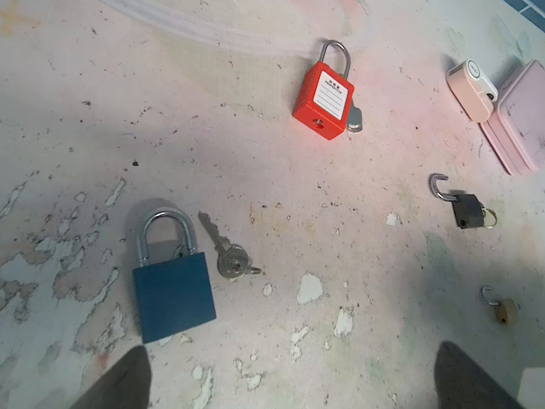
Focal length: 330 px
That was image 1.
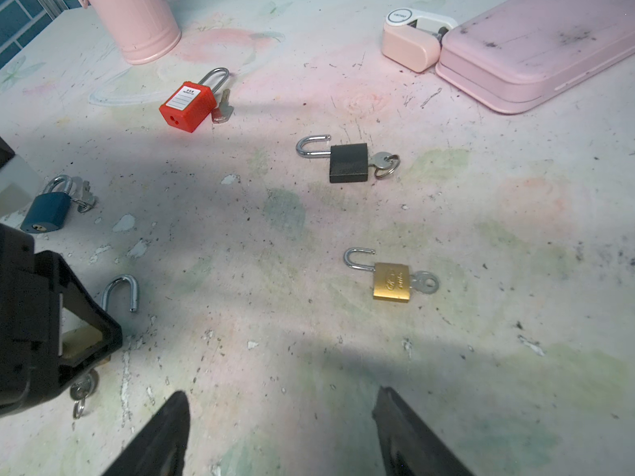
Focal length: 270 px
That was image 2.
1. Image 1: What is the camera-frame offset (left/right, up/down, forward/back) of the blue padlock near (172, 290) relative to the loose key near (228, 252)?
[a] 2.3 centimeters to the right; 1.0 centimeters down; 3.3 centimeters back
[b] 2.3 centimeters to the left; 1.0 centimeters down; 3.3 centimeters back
b
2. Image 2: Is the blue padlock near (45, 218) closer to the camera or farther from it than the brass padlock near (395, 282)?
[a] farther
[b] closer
a
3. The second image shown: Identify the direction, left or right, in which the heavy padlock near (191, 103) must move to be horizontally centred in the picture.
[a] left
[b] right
b
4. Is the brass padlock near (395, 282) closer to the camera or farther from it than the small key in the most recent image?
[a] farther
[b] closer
b
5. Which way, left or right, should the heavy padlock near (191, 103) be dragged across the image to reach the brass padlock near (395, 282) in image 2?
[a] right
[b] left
a
